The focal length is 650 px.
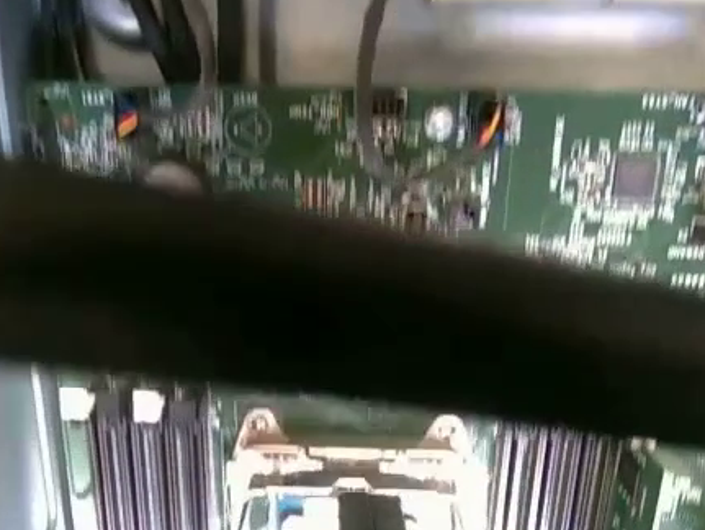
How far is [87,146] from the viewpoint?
6.81 inches

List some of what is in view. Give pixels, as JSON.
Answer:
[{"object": "blurred dark band", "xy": [319, 301]}]

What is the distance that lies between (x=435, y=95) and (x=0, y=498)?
156 mm

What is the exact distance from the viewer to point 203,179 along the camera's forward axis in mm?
174

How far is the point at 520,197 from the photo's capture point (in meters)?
0.176

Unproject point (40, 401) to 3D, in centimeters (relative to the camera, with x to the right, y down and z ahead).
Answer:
(-9.2, 4.0, 18.2)

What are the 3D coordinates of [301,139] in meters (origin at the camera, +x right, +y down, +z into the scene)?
(-0.014, -0.033, 0.173)

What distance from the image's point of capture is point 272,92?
171 mm

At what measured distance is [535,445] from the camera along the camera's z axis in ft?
0.620

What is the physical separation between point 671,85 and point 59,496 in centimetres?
21.3

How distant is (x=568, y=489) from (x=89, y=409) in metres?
0.142

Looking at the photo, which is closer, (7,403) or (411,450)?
(7,403)

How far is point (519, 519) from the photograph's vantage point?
0.195 m

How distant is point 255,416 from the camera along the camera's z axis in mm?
189

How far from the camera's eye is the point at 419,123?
0.172 m

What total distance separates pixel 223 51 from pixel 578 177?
0.334 feet
